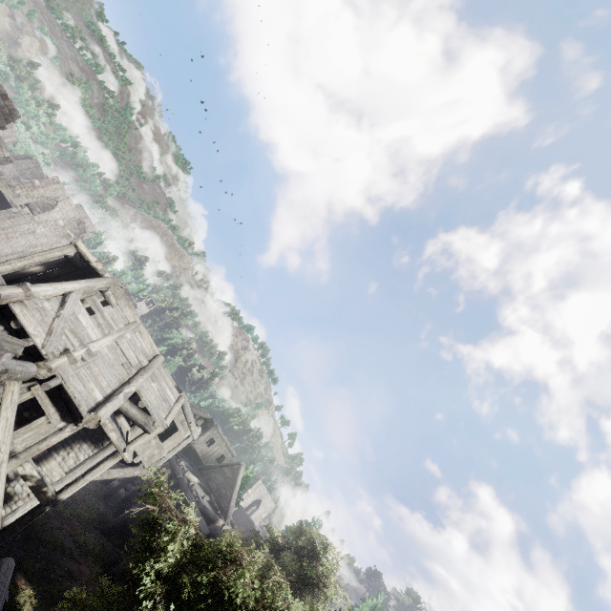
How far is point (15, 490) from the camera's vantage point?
12.8 m

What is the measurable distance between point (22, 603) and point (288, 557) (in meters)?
10.4

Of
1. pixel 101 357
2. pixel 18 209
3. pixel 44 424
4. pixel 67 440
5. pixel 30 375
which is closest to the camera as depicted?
pixel 30 375

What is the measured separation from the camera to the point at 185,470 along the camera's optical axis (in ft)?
75.8

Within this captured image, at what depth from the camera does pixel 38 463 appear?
13188 mm

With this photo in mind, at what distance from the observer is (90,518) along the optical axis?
64.3 ft

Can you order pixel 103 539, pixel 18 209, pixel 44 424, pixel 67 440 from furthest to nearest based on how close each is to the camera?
pixel 18 209, pixel 103 539, pixel 67 440, pixel 44 424

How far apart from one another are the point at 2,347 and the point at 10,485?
11.1 meters

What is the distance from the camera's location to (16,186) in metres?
36.8

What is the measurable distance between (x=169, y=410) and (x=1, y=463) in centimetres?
826

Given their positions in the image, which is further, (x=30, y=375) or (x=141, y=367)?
(x=141, y=367)

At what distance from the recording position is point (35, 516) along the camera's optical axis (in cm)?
1141

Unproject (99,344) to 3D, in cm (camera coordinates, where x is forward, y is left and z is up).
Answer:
(1210, 815, -153)

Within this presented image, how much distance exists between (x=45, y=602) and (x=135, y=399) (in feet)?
32.3

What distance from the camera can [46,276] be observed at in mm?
17469

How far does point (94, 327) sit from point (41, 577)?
1114 cm

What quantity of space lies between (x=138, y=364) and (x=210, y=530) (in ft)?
33.9

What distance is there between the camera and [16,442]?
9547 millimetres

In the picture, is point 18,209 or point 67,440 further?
point 18,209

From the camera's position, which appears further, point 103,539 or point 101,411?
point 103,539

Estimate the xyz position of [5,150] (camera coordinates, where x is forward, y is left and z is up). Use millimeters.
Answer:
(38375, 37715, 19487)

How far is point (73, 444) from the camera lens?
13.9m

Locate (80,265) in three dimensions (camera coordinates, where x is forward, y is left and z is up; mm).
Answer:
(17531, 12902, 2274)
